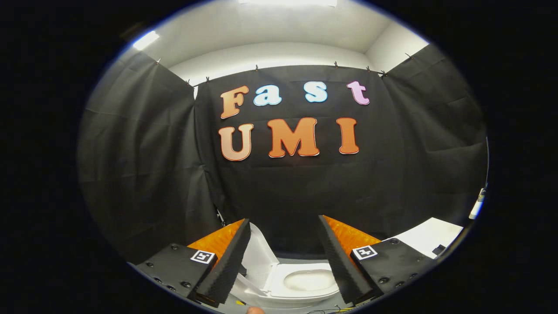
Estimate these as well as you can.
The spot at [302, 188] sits 101.3 centimeters from the camera.
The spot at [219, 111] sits 120.0 centimeters from the camera.
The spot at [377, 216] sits 91.6 centimeters from the camera.
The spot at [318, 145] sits 100.8 centimeters from the camera.
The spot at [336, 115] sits 102.1 centimeters from the camera.
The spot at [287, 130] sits 104.3 centimeters from the camera.
